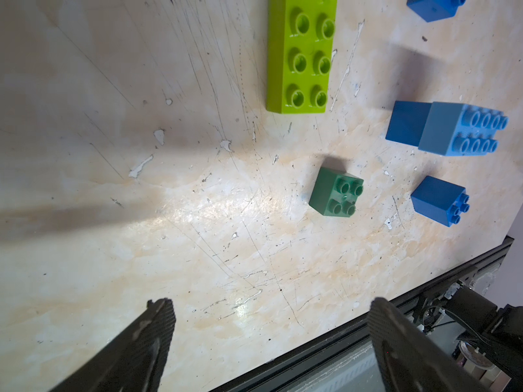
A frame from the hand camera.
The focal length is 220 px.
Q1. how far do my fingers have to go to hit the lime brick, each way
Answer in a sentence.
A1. The arm brings its fingertips to the lime brick by translating the gripper 17 millimetres right, 93 millimetres up and 68 millimetres forward.

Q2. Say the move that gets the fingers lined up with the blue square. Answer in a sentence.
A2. Getting the TCP in line with the blue square takes 114 millimetres right and 51 millimetres up.

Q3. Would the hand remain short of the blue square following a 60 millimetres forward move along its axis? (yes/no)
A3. Yes.

